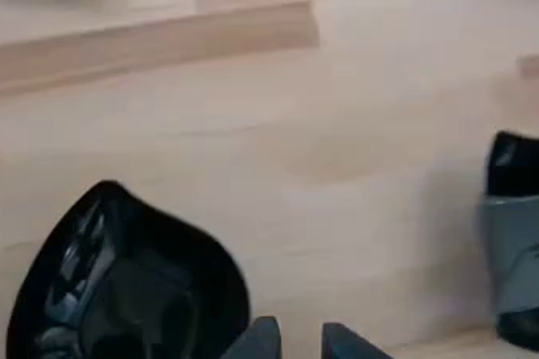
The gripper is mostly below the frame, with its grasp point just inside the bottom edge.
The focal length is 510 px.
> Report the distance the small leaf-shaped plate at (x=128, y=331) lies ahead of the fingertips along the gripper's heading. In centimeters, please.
8.2 centimeters
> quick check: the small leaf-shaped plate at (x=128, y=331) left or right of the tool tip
Left
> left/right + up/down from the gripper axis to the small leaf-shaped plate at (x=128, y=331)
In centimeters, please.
6.2 centimeters to the left / 4.2 centimeters down
